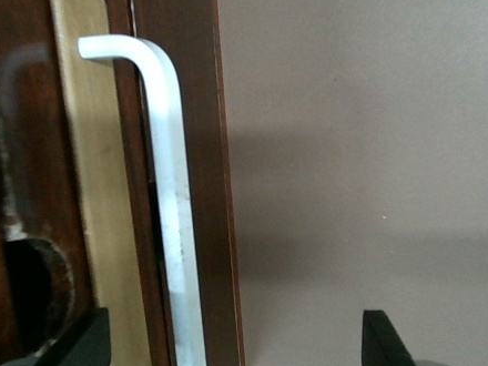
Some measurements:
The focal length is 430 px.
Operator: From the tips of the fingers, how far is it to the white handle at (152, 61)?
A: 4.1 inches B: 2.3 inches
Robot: A
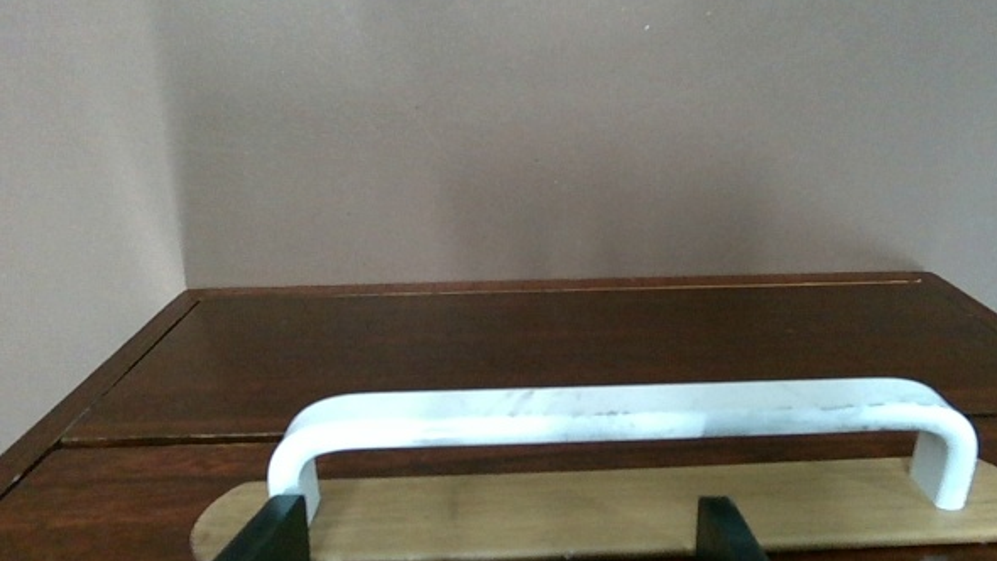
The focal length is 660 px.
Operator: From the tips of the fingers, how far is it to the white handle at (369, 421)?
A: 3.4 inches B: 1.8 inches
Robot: B
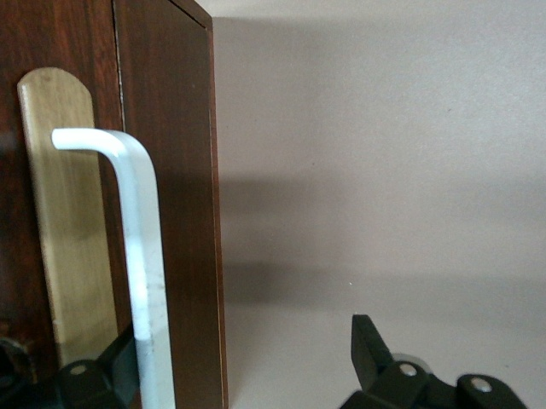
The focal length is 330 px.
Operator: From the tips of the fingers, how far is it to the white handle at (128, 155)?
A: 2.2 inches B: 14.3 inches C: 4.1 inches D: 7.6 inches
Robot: C
